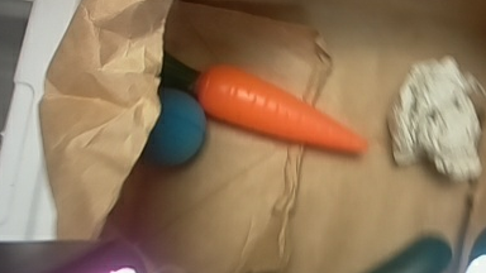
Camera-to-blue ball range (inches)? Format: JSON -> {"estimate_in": 8.0}
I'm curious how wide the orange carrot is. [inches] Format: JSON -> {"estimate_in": 1.0}
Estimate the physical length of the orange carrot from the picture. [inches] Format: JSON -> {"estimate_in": 3.8}
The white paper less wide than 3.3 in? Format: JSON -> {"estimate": true}
